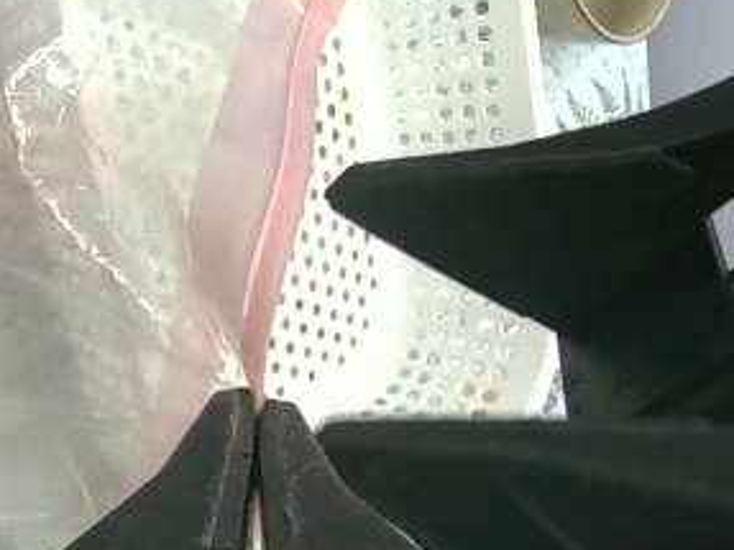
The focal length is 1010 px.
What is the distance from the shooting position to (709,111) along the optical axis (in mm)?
236

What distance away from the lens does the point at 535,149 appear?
0.242 m

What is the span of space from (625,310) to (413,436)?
0.330ft

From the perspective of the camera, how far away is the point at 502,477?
0.178 meters

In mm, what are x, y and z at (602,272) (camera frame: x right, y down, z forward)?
(58, 0, 259)

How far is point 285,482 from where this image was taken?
106 mm

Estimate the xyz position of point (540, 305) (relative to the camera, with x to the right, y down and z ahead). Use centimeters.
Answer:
(4.5, 0.8, 26.8)

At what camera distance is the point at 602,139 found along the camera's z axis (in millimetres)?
241

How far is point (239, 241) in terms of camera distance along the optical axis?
0.470 feet

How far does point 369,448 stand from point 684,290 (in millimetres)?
104

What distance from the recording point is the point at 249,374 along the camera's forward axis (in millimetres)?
141

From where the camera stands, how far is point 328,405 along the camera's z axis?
0.493 m
